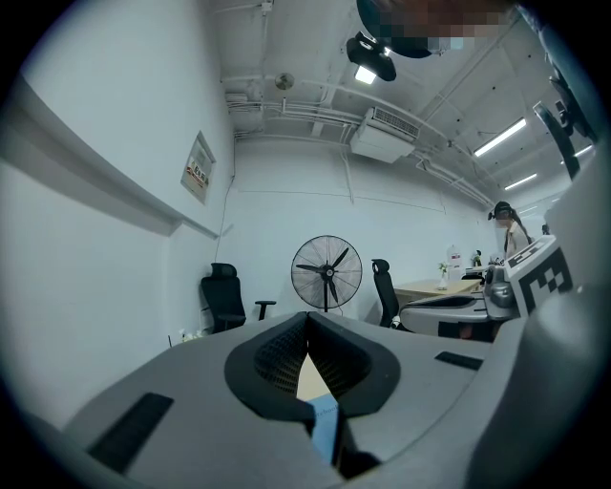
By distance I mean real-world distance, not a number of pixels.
Please give distance of pixel (190, 217) from pixel (302, 227). Answer: Approximately 1.29 m
what is distance between pixel (221, 315) and pixel (352, 234) Answer: Approximately 1.86 m
I'd like to know which is nearer the camera: pixel (364, 234) or pixel (190, 217). Answer: Pixel (190, 217)
Which has the lower depth value, pixel (259, 234) or pixel (221, 315)? Answer: Pixel (221, 315)
distance camera pixel (302, 227) Answer: Approximately 1.91 m
depth of pixel (352, 234) Answer: Approximately 2.04 m
How far off is pixel (242, 301) from whoever took this picture? Answer: Approximately 1.60 m
how far is it pixel (364, 234) to pixel (242, 301) Answer: Approximately 1.92 m
